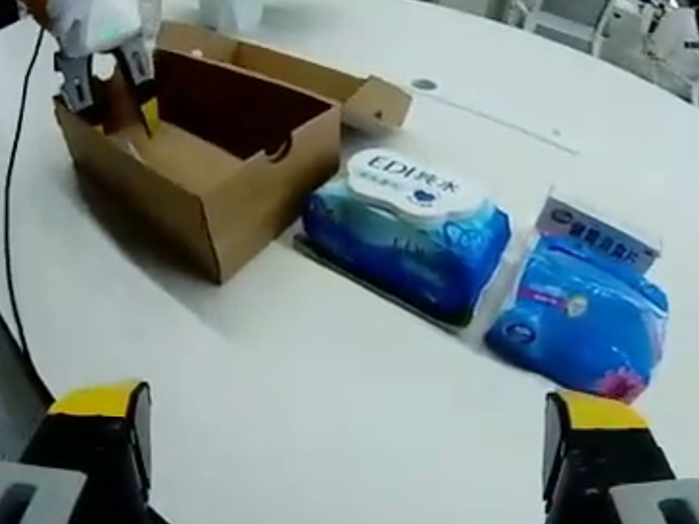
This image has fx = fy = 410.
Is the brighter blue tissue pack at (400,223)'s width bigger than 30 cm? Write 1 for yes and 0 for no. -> 0
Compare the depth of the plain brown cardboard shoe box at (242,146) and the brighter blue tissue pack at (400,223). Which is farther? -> plain brown cardboard shoe box
